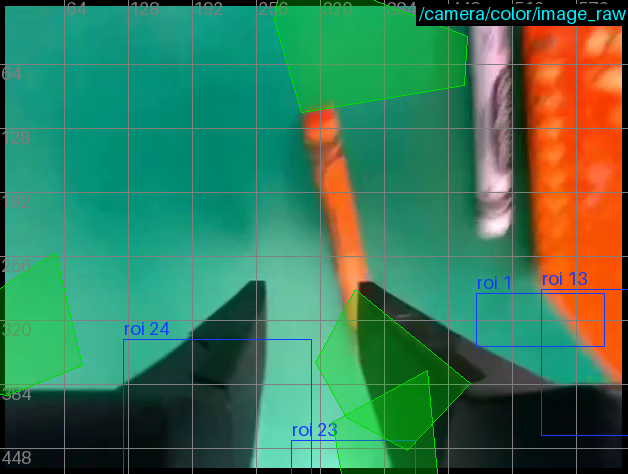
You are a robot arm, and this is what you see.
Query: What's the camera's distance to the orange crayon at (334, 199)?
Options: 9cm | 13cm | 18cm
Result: 13cm
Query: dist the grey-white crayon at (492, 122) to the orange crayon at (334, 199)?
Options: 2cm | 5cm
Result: 5cm
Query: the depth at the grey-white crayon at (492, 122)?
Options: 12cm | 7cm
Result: 12cm
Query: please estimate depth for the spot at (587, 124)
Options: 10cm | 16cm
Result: 10cm
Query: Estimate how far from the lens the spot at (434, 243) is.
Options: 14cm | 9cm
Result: 14cm
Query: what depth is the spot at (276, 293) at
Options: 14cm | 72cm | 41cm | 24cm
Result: 14cm
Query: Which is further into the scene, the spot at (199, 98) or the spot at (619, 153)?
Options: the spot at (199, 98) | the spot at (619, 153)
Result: the spot at (199, 98)
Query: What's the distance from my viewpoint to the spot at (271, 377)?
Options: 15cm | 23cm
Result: 15cm
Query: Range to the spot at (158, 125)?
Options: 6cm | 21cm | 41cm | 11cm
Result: 11cm
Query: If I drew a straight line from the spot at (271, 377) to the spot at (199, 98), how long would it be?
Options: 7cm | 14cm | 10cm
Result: 10cm
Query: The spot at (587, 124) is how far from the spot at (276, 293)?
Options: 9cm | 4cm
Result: 9cm
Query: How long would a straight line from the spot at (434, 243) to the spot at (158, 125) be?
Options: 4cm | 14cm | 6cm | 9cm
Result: 9cm
